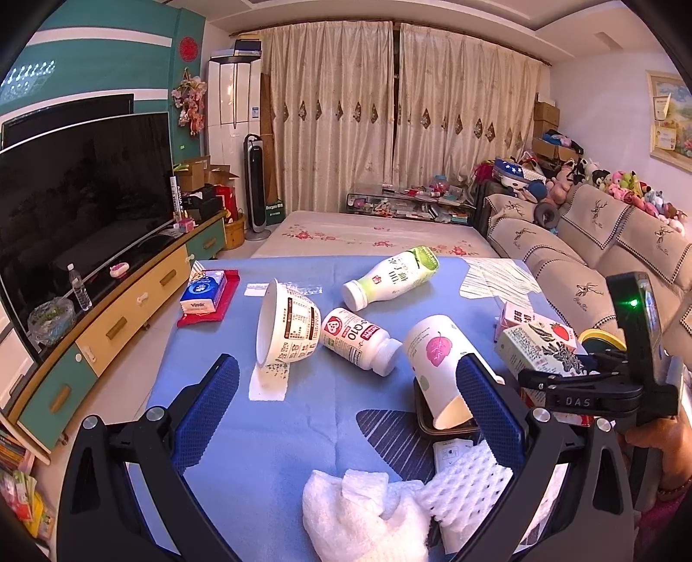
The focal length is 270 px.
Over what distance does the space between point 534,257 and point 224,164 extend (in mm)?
2567

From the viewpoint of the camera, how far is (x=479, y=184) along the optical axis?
2243 mm

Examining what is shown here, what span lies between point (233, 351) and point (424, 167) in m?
2.84

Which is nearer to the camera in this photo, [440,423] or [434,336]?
[440,423]

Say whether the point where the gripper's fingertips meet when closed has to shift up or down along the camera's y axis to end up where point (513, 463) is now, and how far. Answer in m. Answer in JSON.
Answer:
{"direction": "down", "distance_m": 0.019}

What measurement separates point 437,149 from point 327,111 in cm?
121.7

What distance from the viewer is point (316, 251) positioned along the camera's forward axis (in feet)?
5.69

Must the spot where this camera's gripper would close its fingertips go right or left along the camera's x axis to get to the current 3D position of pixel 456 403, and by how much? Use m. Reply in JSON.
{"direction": "right", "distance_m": 0.080}

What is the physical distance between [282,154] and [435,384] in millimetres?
2856

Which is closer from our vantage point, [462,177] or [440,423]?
[440,423]

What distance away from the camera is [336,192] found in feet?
8.85

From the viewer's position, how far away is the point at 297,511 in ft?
0.48

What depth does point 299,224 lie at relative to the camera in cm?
221.6

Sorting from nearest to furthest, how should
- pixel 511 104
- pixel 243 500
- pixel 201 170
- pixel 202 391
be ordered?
1. pixel 202 391
2. pixel 243 500
3. pixel 201 170
4. pixel 511 104

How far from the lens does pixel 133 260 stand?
3.854 feet

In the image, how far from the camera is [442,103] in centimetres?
212.9

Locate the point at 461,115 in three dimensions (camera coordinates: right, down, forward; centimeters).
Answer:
(120.7, -172.8, 211.7)

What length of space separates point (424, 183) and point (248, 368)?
284.8 cm

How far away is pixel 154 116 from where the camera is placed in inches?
46.26

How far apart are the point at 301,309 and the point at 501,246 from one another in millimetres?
1938

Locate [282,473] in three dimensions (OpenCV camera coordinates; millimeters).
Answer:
(-50, 155, 175)

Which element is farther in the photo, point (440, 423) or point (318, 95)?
point (318, 95)

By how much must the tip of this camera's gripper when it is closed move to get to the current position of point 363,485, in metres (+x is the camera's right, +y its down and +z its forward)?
(0.015, 0.111, 0.023)

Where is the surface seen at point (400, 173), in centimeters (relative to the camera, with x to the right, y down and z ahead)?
(61.2, -120.3, 264.5)

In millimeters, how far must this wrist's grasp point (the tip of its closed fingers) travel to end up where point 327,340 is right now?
151

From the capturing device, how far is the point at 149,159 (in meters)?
1.28

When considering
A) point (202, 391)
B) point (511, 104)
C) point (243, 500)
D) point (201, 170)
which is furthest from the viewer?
point (511, 104)
